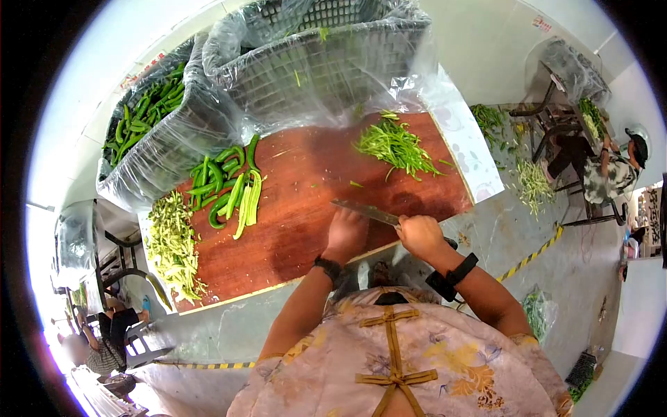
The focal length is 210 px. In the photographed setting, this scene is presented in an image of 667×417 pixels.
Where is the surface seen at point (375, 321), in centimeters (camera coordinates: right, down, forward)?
(3.1, 14.0, 27.2)

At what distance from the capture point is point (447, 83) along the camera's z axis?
566 mm

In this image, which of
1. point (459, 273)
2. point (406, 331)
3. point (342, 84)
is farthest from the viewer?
point (342, 84)

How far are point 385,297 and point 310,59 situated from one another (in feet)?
1.66

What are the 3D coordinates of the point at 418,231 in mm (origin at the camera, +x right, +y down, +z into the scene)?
(122, 19, 381)

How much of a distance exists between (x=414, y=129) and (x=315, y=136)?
26.8 cm

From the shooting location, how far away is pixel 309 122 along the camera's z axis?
0.53 meters

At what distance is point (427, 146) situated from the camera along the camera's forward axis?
20.93 inches

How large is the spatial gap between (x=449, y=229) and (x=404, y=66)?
105.8 cm

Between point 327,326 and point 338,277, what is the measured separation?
169 mm

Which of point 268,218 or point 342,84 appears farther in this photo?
point 268,218

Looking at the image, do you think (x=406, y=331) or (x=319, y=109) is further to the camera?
(x=319, y=109)

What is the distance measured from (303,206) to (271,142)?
0.21 m

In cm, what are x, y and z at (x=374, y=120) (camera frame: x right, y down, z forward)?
(5.8, -26.8, 52.7)

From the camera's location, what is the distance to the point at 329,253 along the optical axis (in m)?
0.45

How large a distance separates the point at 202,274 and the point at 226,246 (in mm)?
123

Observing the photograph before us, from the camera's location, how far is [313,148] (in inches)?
20.96

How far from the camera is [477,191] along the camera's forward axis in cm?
54.1

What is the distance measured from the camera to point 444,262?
13.84 inches

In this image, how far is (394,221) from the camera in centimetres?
45.0

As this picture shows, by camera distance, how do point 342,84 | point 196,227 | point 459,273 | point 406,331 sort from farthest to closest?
point 196,227 > point 342,84 > point 459,273 > point 406,331

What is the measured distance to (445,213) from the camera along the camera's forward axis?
52.7 cm

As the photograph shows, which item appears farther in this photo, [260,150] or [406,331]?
[260,150]
